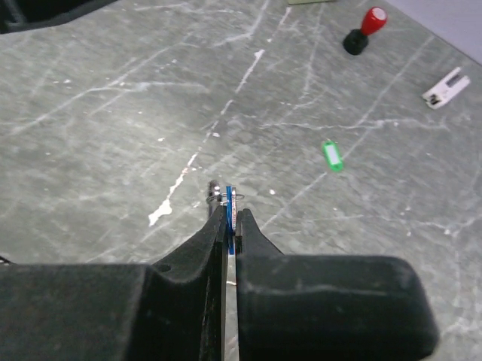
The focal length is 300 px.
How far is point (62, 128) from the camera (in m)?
0.366
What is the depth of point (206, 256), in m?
0.085
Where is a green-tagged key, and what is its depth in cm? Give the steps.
Position in the image: (330, 148)
Edge pixels: (327, 141), (338, 171)
Size in pixels = √((338 - 327)² + (171 - 141)²) = 32 px
Actual size ≈ 4.9 cm
Depth = focal length × actual size / size in pixels = 300 × 4.9 / 32 = 45.9 cm
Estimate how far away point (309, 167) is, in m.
0.440
